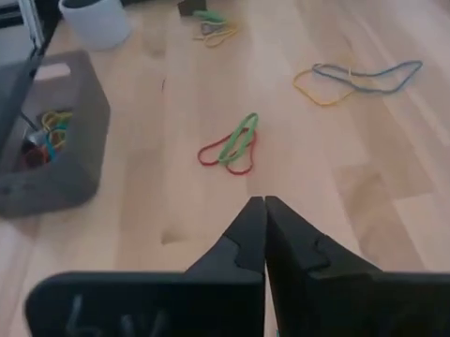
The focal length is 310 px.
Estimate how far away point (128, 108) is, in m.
0.43
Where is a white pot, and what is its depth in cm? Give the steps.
Location: (98, 22)
Edges: (70, 25), (129, 25)
Apparent size = 129 - 70 = 59 px
True size ≈ 9.7 cm
Depth = focal length × true size / apparent size = 310 × 9.7 / 59 = 51.0 cm
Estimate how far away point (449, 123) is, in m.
0.35
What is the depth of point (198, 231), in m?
0.30
